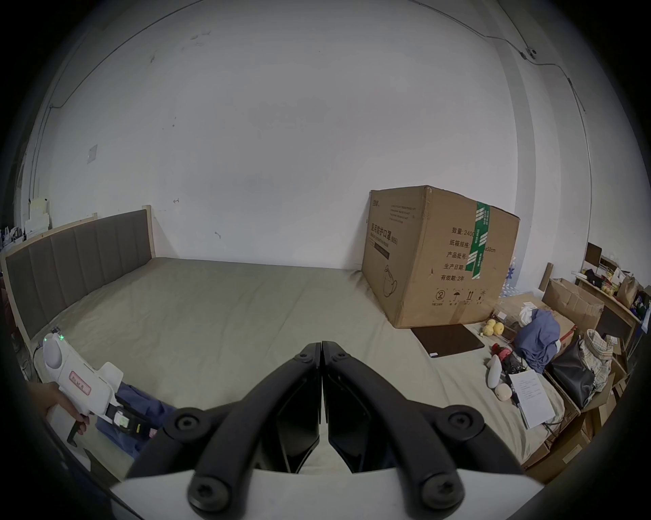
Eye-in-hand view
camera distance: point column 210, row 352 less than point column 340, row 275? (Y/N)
Y
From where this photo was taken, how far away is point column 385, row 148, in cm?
It's 98.9 cm away.
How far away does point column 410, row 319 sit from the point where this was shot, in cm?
It's 63.4 cm away.
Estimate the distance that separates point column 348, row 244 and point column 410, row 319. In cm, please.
roughly 63.8 cm
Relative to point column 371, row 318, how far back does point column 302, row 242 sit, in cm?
I'd say 44.6 cm.
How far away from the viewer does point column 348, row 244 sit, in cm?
It's roughly 116.7 cm from the lens.
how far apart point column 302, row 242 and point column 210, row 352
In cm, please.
It comes to 81.7 cm.
